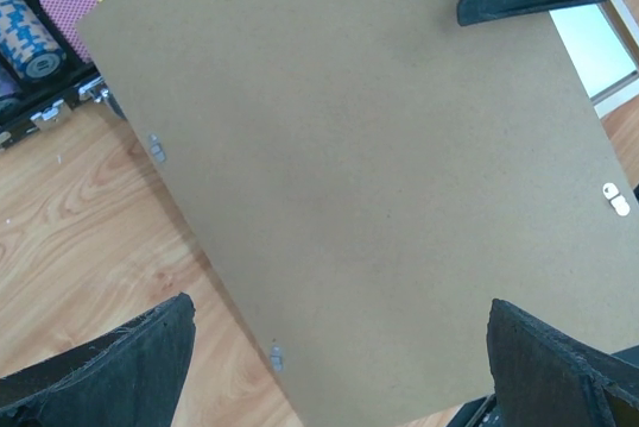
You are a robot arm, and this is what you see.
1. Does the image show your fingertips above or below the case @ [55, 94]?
Below.
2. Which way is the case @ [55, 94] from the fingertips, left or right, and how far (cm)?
Left: 22.5 cm.
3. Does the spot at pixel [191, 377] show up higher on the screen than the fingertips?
No.
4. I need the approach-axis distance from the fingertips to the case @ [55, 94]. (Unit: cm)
26.3 cm.
